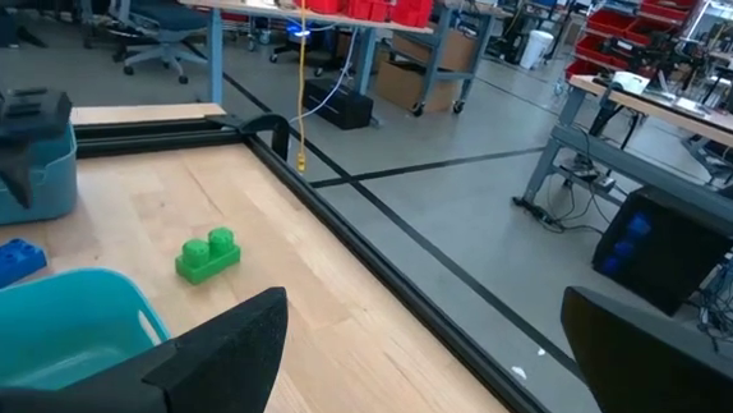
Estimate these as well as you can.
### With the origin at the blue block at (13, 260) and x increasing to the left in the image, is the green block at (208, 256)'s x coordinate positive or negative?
Negative.

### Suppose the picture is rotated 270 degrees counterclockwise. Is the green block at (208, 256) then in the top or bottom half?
Top.

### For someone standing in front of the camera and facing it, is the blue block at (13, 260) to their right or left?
Right.

